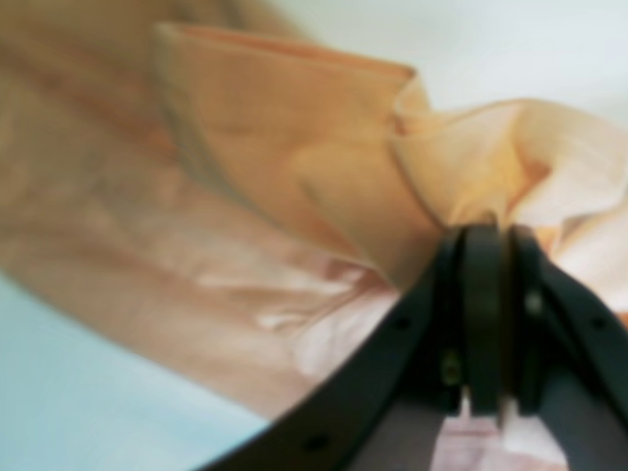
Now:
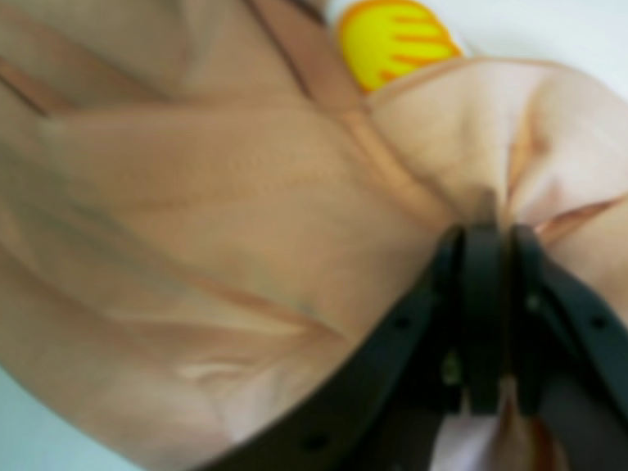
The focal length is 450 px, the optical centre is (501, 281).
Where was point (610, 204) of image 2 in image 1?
hidden
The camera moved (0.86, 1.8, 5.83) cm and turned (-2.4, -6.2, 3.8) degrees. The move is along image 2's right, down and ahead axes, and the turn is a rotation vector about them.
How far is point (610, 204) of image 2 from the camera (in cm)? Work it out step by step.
In image 1: hidden, so can't triangulate
Depth by eye ≈ 12.6 cm
